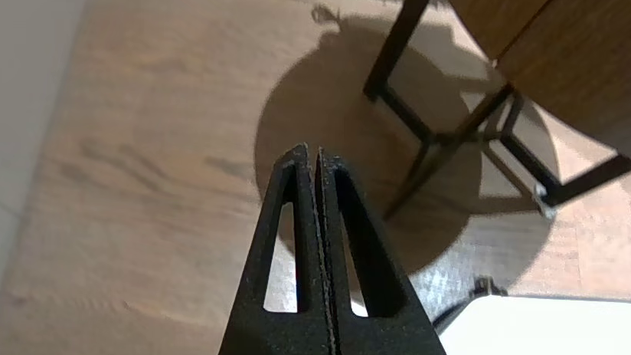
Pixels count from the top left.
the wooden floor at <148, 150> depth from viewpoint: 76.7 cm
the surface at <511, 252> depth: 80.6 cm
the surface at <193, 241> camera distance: 73.4 cm
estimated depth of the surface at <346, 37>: 90.0 cm
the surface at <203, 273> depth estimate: 72.8 cm
